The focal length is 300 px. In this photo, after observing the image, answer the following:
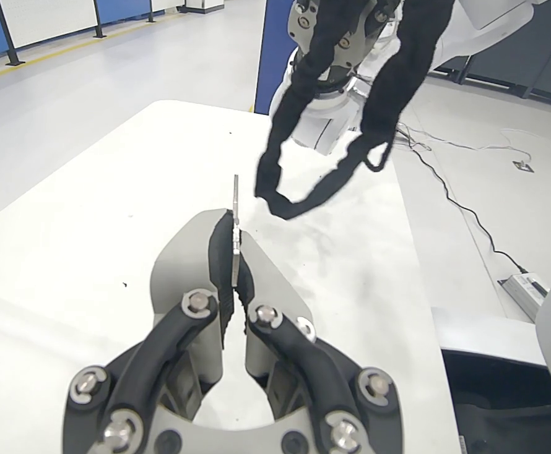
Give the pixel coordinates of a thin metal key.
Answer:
(235, 200)

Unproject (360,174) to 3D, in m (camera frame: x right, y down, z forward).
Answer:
(0.161, -0.099, 0.594)

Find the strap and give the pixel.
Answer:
(401, 65)

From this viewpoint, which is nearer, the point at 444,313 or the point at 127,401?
the point at 127,401

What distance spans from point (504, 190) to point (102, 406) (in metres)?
2.426

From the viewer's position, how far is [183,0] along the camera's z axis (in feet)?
15.893

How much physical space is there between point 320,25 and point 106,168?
1.397ft

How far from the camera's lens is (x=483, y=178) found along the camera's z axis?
2068mm

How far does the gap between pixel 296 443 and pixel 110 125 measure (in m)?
2.222

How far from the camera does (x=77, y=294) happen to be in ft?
0.988

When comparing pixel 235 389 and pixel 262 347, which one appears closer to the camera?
pixel 262 347

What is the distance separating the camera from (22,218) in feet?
1.204

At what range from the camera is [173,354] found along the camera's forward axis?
0.074 m

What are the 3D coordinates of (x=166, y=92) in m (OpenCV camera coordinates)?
(-0.905, -1.127, 2.392)

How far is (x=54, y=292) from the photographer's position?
0.295 meters

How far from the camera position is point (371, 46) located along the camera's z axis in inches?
10.14

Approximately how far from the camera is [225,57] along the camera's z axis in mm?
3314

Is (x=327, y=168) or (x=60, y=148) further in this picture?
(x=60, y=148)

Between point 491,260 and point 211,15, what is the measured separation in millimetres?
5664
